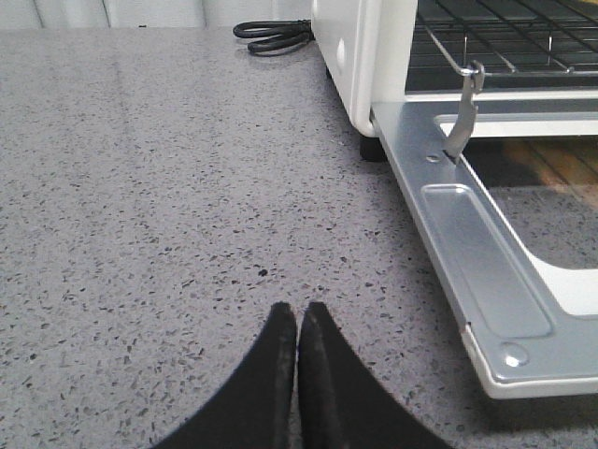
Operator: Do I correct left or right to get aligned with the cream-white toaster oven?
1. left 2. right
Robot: 2. right
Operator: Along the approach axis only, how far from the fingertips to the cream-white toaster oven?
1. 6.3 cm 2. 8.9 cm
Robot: 2. 8.9 cm
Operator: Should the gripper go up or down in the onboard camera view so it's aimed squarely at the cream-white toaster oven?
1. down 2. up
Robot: 2. up
